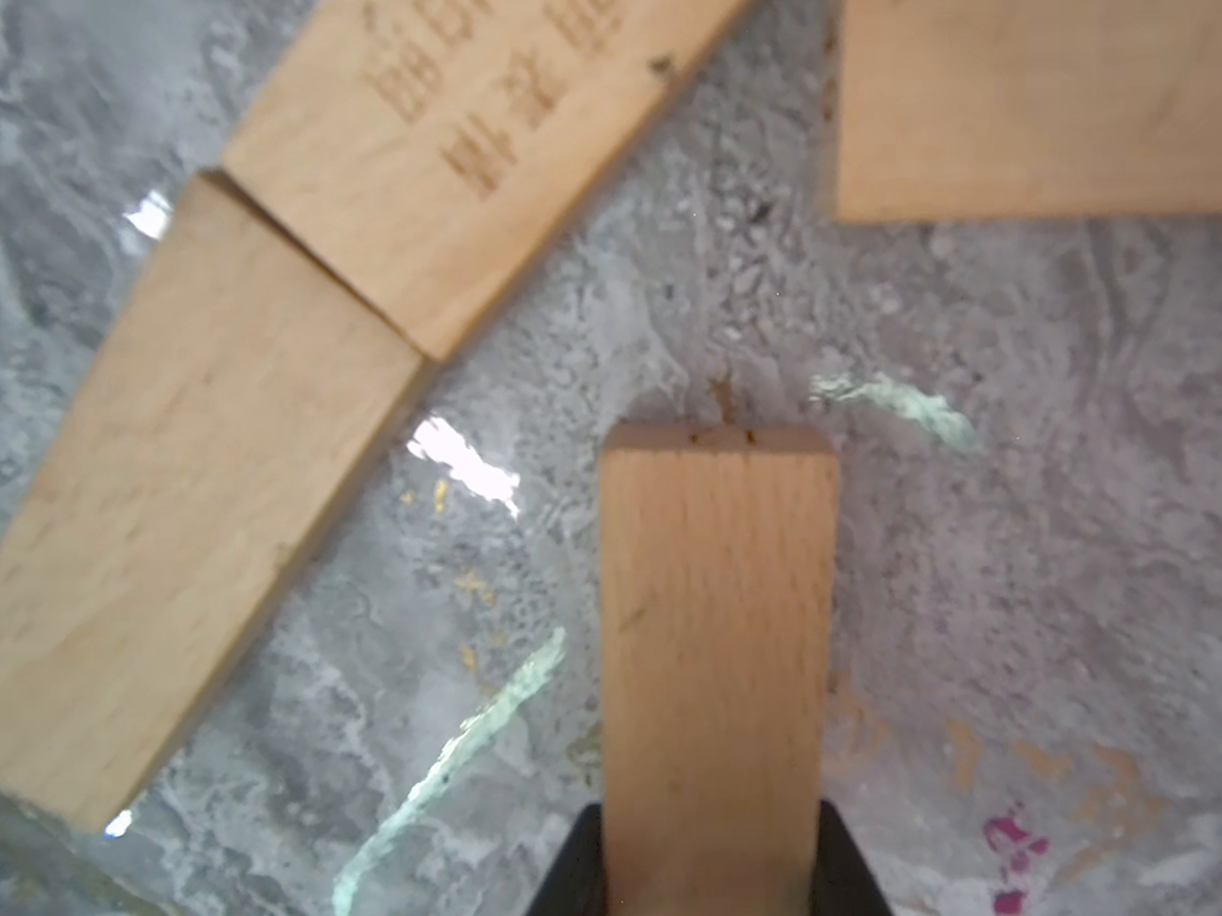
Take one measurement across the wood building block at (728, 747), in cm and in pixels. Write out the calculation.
True size ~ 2.4 cm
Edge pixels: (603, 745), (819, 750)
Apparent size = sqrt((819 - 603)**2 + (750 - 745)**2) = 216 px
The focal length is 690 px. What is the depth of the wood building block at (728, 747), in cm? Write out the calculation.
Distance = focal length * true size / apparent size = 690 * 2.4 / 216 = 7.7 cm
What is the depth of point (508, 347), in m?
0.079
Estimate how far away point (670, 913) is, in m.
0.081
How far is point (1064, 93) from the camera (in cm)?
5.9
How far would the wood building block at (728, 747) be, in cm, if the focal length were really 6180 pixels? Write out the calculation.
Distance = focal length * true size / apparent size = 6180 * 2.4 / 216 = 68.7 cm
